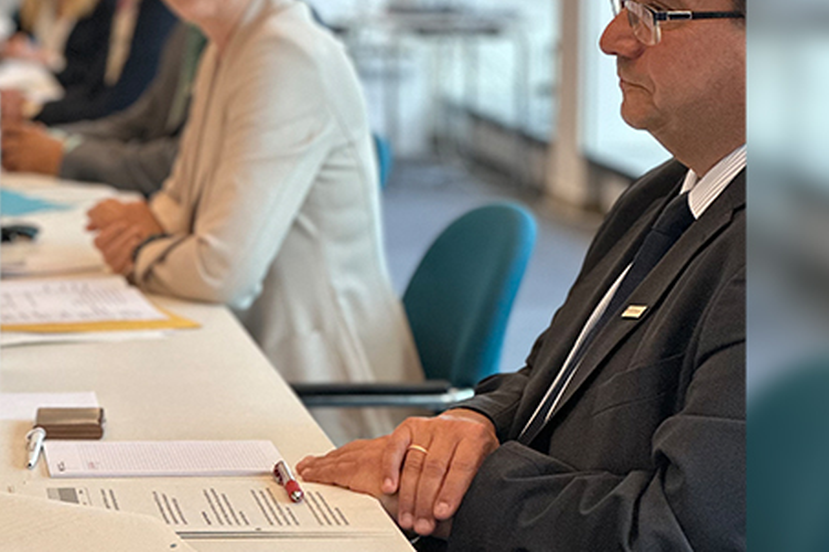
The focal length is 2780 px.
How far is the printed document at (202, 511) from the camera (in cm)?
237.3
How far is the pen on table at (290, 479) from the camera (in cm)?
242.2
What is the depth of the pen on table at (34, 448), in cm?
249.3
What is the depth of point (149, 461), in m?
2.481
